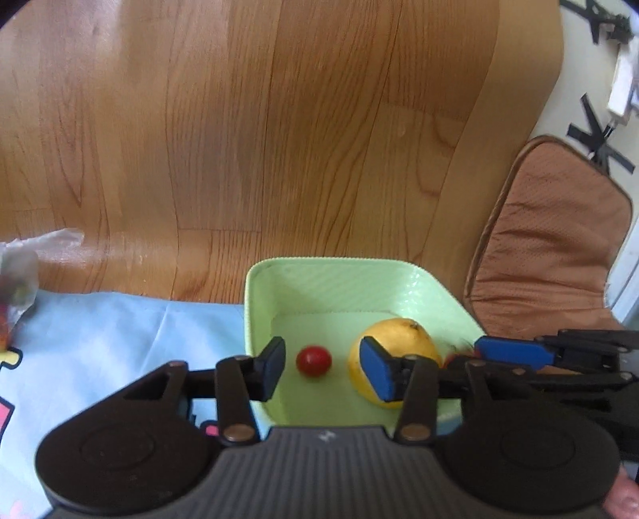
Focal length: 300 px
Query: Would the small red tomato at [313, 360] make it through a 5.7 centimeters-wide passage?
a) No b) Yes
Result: b
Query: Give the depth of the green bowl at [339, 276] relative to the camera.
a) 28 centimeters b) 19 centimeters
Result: a
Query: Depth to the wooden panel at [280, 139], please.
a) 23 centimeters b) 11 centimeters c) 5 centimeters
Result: a
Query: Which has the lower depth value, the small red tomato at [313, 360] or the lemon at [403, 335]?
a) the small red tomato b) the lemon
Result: b
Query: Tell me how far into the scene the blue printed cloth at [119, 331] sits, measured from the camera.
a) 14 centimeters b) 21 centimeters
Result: b
